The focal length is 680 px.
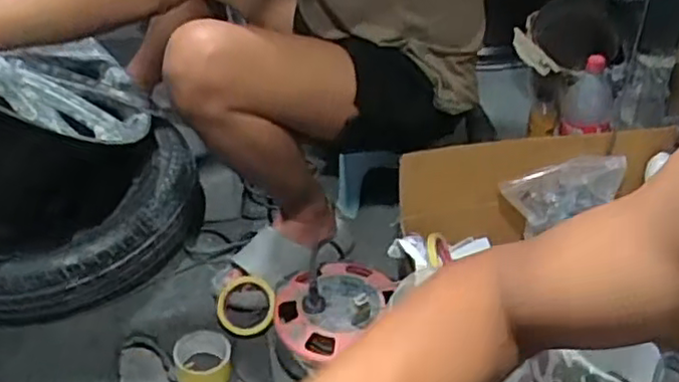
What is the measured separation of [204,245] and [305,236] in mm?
245

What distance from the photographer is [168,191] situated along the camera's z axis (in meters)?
1.227

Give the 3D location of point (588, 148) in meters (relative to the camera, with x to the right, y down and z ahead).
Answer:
(0.391, -0.067, 1.059)

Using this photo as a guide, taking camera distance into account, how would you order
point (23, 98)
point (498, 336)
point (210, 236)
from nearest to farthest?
point (498, 336), point (23, 98), point (210, 236)

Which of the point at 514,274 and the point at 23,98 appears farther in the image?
the point at 23,98

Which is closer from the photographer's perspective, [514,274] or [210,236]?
[514,274]

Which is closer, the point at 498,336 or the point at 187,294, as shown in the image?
the point at 498,336

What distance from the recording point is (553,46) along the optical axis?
4.797 ft

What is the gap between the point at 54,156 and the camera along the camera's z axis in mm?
1240

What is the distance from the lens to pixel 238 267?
3.851 feet

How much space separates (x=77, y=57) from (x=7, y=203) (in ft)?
0.975

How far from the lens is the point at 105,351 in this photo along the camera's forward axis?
113.2cm

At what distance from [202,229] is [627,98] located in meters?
0.805

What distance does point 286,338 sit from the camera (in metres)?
1.003

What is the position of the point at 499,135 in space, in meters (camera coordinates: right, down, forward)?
(0.335, -0.117, 1.419)

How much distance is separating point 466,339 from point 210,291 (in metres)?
0.853

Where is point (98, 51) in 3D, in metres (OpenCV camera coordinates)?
(-0.464, -0.269, 1.351)

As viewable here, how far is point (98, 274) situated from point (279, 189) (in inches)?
13.93

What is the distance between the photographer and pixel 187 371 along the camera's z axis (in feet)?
3.407

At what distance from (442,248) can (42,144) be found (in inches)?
27.85

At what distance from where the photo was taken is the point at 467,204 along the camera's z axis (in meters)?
1.098

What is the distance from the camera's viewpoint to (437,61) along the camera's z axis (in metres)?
1.020

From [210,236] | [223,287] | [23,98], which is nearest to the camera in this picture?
[23,98]
